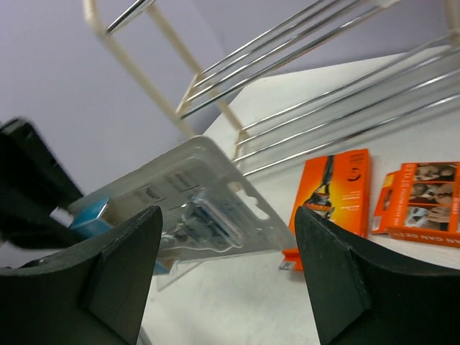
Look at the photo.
Q1. The chrome rod at (456, 96) — how far ahead of the fingertips along the approach axis in inches? Leave out the unit.
A1. 10.5

Q2. Sideways distance, fingertips to the chrome rod at (456, 96) in inches?
A2. right 13.2

Q3. Do we move right or left to line up with the orange pack at (334, 187)?
A3. right

Q4. Tell me how much farther the gripper must advance to line up with the orange pack at (334, 187). (Unit: inches) Leave out the unit.
A4. 6.3

